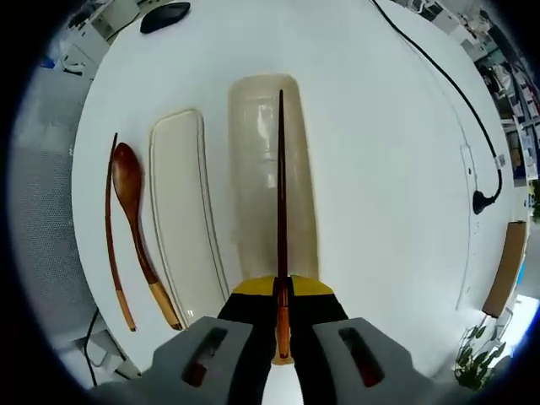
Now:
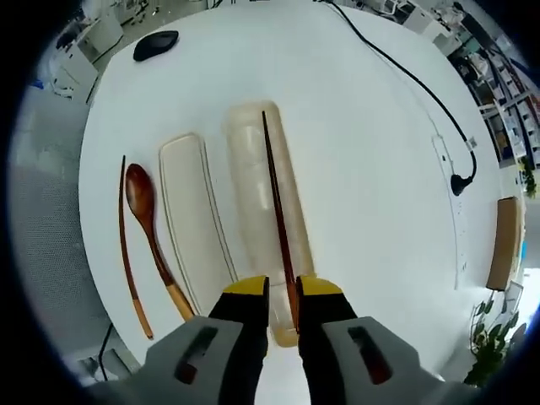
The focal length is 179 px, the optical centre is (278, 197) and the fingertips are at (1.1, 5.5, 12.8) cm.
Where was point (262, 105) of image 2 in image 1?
[278, 78]
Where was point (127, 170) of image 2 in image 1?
[115, 150]
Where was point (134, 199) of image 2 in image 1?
[119, 182]
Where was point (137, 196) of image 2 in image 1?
[123, 179]
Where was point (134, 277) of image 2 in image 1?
[118, 266]
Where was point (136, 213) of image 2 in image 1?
[121, 198]
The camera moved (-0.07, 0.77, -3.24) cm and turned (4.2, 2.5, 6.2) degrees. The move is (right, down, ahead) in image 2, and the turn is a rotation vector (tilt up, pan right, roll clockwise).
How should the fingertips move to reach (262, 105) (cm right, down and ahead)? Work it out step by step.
Match in image 1: (278, 78)
Lens distortion: too large to triangulate
Depth by eye: about 18.1 cm
Right of the camera: about -1.8 cm
Down from the camera: about -10.3 cm
From the fingertips = (right, down, depth) - fingertips = (-1.8, -10.3, 18.1) - (1.1, 5.5, 12.8) = (-2.9, -15.8, 5.3) cm
If I closed now, would that point be between the fingertips? no
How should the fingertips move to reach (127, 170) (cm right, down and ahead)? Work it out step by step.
Match in image 1: (115, 150)
Lens distortion: too large to triangulate
Depth by eye: about 14.1 cm
Right of the camera: about -16.4 cm
Down from the camera: about -2.9 cm
From the fingertips = (right, down, depth) - fingertips = (-16.4, -2.9, 14.1) - (1.1, 5.5, 12.8) = (-17.5, -8.4, 1.3) cm
If I closed now, would that point be between the fingertips? no
